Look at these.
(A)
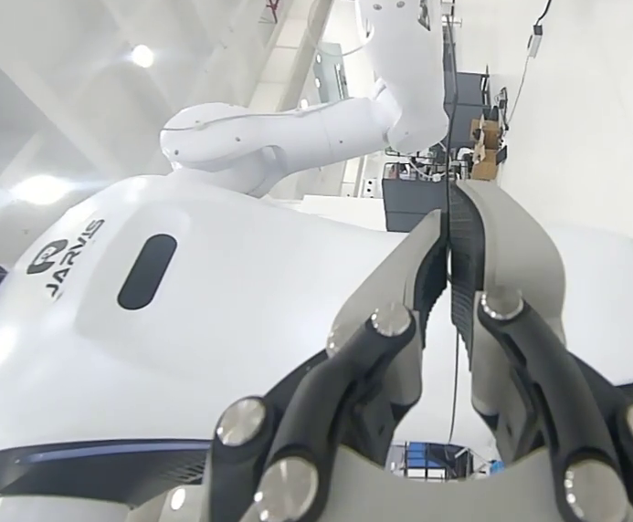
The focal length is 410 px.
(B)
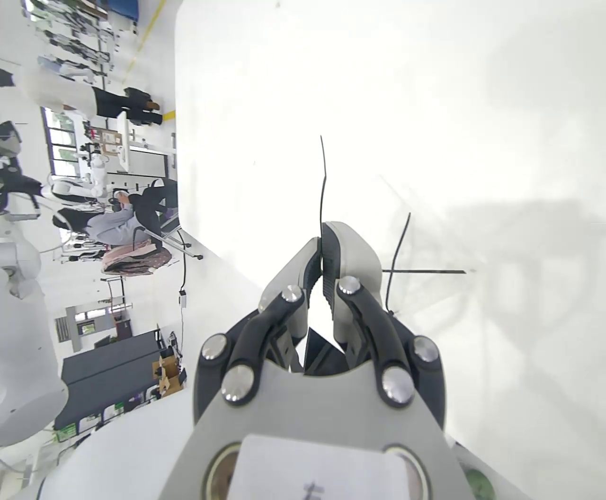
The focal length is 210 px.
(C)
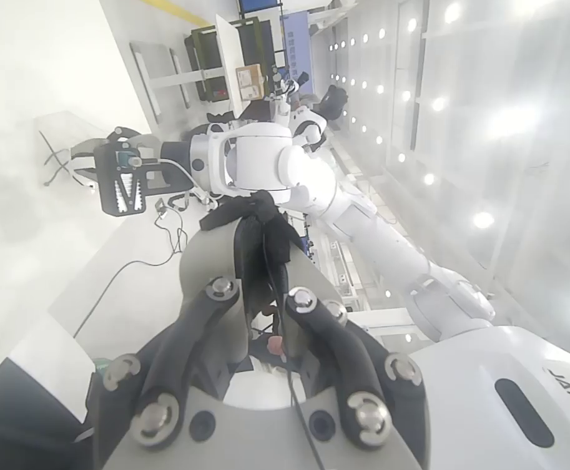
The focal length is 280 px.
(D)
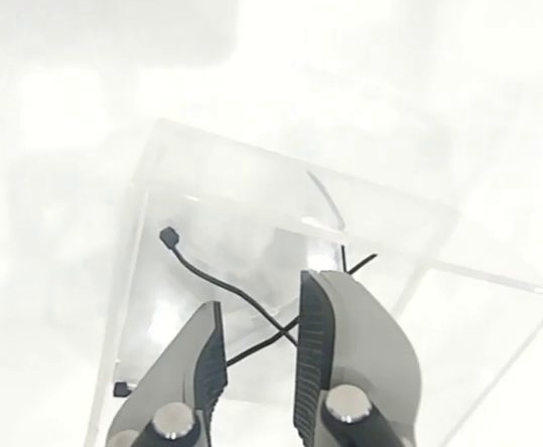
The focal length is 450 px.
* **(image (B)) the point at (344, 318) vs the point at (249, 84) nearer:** the point at (344, 318)
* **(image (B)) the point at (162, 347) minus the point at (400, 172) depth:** 3.68 meters
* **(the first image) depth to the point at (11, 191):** 4.48 meters
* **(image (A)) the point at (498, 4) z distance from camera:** 3.99 meters
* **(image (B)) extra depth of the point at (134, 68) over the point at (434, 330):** 3.73 meters
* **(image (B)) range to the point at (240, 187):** 0.39 meters
